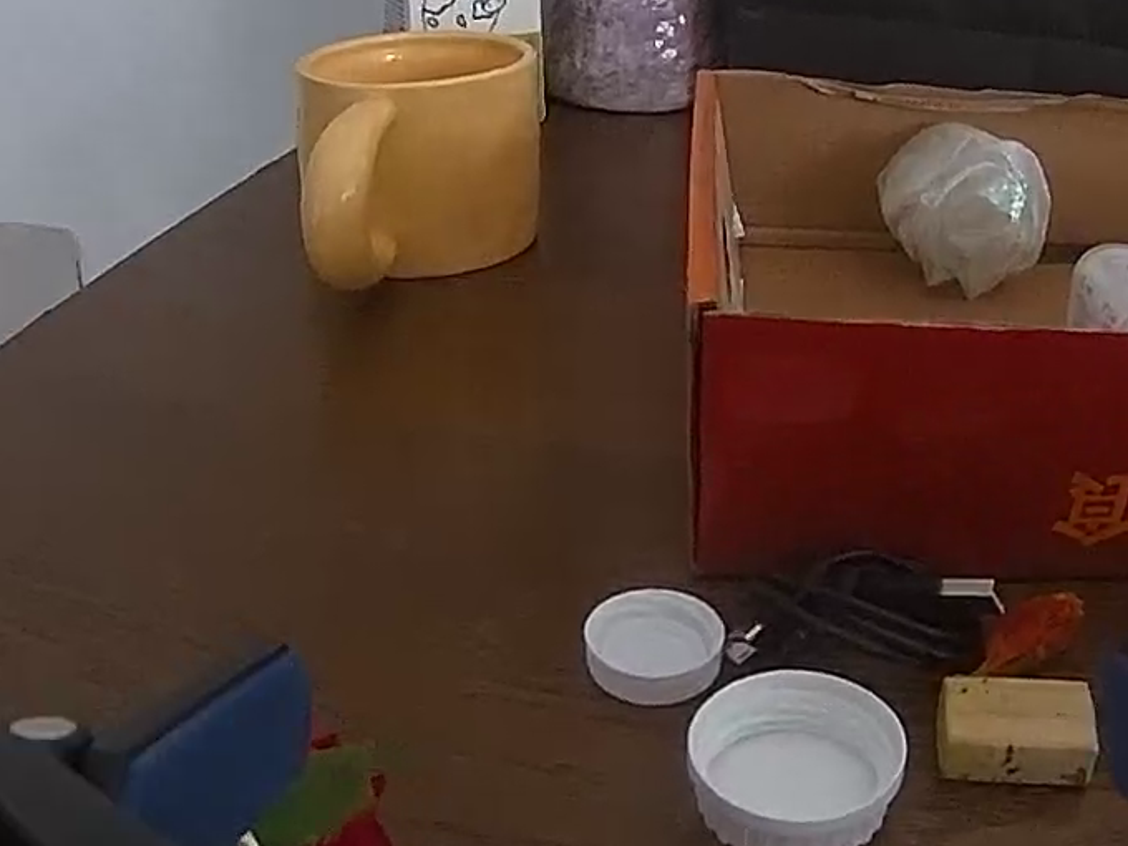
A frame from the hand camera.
Prompt: Hey, quick one: is the yellow mug or the white plastic lid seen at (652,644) the smaller object in real life?
Response: the white plastic lid

Prompt: Depth relative to the camera, the cardboard box seen at (865,412) vs the yellow mug: closer or farther?
Response: closer

Prompt: Measured against the white plastic lid, does the yellow mug sit left or right in the frame?
Response: left

Prompt: does moving the yellow mug to the white plastic lid mean bringing it closer to the camera or farther from the camera?
Response: closer

Prompt: Toward which side of the frame must the yellow mug be moved to get to the cardboard box seen at (865,412)? Say left or right.
Response: right

Prompt: In the frame, which way do you look from the yellow mug to find the white plastic lid: down or up?
Response: down

